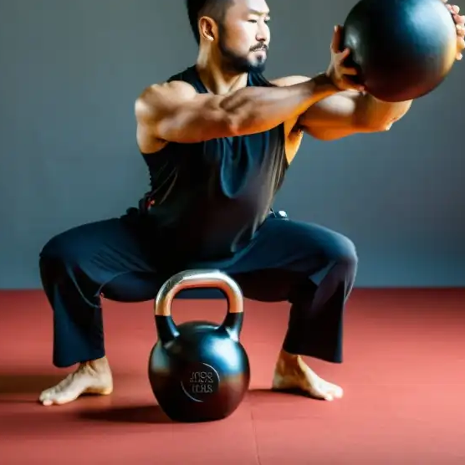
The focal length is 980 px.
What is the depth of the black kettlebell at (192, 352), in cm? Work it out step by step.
Edges: (198, 270), (198, 422)
True span ≈ 38.3 cm
Span in the image = 422 - 270 = 152 px
Distance from the camera = focal length × true span / span in the image = 980 × 38.3 / 152 = 246.9 cm
